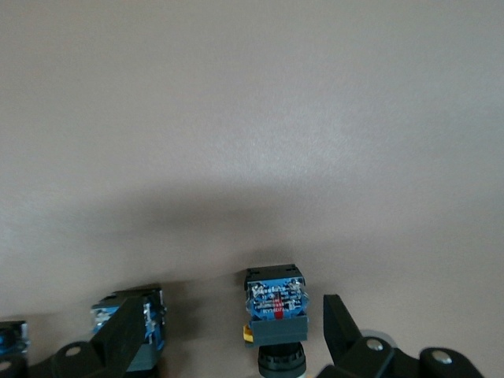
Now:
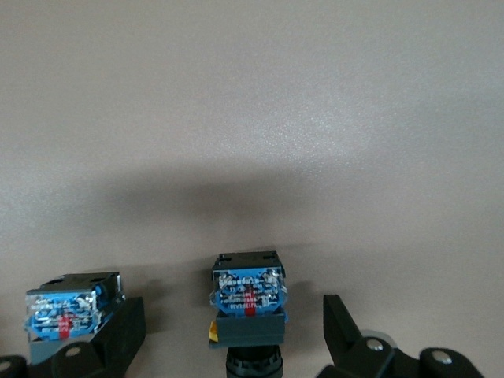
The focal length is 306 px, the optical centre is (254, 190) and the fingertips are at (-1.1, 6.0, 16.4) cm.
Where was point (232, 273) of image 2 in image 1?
[263, 283]
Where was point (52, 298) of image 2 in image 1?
[111, 311]
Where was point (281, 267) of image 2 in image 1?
[302, 277]
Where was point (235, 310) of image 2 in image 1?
[266, 314]
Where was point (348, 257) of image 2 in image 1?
[355, 255]
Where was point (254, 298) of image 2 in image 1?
[282, 303]
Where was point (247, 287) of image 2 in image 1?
[276, 294]
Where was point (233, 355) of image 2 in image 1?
[265, 352]
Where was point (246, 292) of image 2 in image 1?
[275, 299]
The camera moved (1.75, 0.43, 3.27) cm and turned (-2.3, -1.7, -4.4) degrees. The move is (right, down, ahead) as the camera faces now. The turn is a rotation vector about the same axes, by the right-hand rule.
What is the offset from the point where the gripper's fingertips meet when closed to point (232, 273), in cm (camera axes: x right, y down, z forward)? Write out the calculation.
In image 1: (263, 283)
Lens distortion: small
With the camera's turn undone = (263, 283) rotated by (2.3, 1.7, 4.4) degrees = (265, 271)
Parallax in x = 265 - 232 = 33 px
Pixels from centre = 265 - 254 = 11 px
Depth = (focal length * move right - pixels from centre * move ahead) / parallax = (306 * 1.75 - 11 * 3.27) / 33 = (535.5 - 35.97) / 33 = 499.53 / 33 = 15.1 cm
Right of the camera = (x - centre x) * depth / focal length = (232 - 254) * 15.1 / 306 = -1.1 cm
Down from the camera = (y - centre y) * depth / focal length = (273 - 190) * 15.1 / 306 = 4.1 cm
Offset = (right, down, depth) - fingertips = (-1.1, 4.1, 15.1) - (-1.1, 6.0, 16.4) = (0.0, -1.9, -1.3) cm
If I closed now, would that point be between the fingertips? no
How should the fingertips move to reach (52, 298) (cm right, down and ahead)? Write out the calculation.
In image 1: (111, 311)
Lens distortion: small
With the camera's turn undone = (111, 311) rotated by (2.3, 1.7, 4.4) degrees = (116, 285)
Parallax in x = 116 - 52 = 64 px
Pixels from centre = 116 - 254 = -138 px
Depth = (focal length * move right - pixels from centre * move ahead) / parallax = (306 * 1.75 - (-138) * 3.27) / 64 = (535.5 - (-451.26)) / 64 = 986.76 / 64 = 15.4 cm
Right of the camera = (x - centre x) * depth / focal length = (52 - 254) * 15.4 / 306 = -10.2 cm
Down from the camera = (y - centre y) * depth / focal length = (298 - 190) * 15.4 / 306 = 5.4 cm
Offset = (right, down, depth) - fingertips = (-10.2, 5.4, 15.4) - (-1.1, 6.0, 16.4) = (-9.1, -0.6, -1.0) cm
If I closed now, would that point be between the fingertips? no
